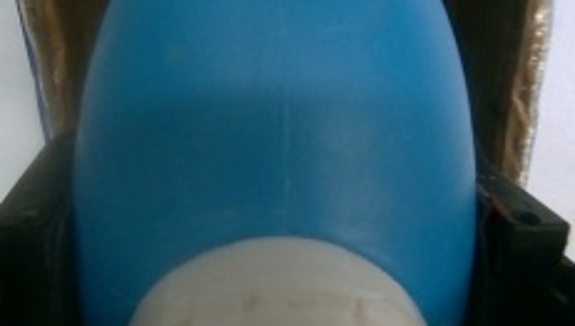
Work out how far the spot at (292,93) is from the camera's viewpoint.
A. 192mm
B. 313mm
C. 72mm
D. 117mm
C
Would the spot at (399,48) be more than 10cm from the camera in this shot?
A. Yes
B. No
B
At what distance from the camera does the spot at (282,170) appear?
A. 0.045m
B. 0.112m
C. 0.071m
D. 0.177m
C
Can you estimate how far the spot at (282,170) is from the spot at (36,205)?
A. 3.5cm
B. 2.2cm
A
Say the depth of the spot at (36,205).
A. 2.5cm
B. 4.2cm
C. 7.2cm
C
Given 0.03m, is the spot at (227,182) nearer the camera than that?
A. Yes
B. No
B
